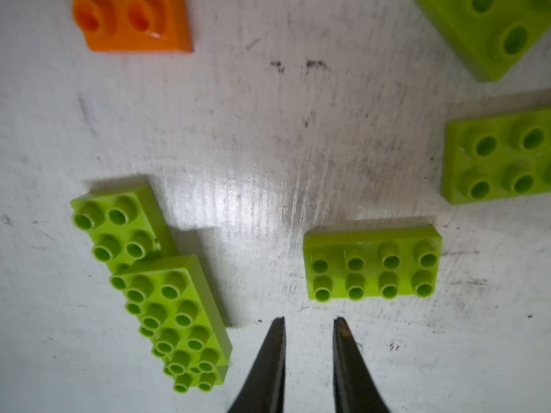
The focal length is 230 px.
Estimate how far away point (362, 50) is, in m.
0.090
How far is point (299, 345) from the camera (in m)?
0.150
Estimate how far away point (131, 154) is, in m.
0.105
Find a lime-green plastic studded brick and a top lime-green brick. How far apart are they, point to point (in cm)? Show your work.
Lime-green plastic studded brick: pixel (163, 286), depth ≈ 10.4 cm
Top lime-green brick: pixel (491, 30), depth ≈ 7.5 cm
Gap across the image ≈ 15.2 cm
Depth gap = 10.4 - 7.5 = 2.9 cm
Total distance = sqrt(gap across the image^2 + depth gap^2) = sqrt(15.2^2 + 2.9^2) = 15.5 cm
